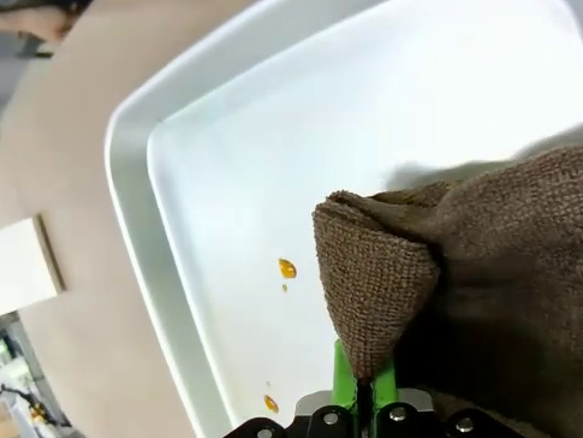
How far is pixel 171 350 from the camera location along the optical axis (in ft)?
0.953

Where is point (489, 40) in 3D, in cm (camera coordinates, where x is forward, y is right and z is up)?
(13.3, 6.9, 6.2)

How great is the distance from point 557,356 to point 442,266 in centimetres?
4.4

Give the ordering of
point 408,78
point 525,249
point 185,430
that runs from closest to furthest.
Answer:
point 525,249, point 408,78, point 185,430

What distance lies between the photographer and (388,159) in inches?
6.81

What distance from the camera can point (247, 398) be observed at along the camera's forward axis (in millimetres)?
287

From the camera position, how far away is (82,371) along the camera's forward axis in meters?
0.565

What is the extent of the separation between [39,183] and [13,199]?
15.9cm

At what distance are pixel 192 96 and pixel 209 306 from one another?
0.444 feet

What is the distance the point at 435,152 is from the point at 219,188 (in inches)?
5.01

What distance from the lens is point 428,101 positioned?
0.155 metres

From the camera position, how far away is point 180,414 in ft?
1.217

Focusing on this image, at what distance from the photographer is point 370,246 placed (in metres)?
0.123

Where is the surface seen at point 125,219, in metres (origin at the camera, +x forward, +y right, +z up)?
(0.280, -0.111, 0.000)

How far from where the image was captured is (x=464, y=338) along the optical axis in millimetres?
128

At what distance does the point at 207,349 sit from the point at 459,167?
221 millimetres

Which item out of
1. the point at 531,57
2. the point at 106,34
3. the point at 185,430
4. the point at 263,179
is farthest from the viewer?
the point at 185,430

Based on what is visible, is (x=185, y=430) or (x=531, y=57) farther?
(x=185, y=430)

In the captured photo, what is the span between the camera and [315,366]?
9.15 inches

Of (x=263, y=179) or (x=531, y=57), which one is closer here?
(x=531, y=57)

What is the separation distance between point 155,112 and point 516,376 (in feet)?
0.750

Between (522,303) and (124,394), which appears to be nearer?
(522,303)

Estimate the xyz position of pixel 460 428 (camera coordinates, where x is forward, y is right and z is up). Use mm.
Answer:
(87, 39, -47)
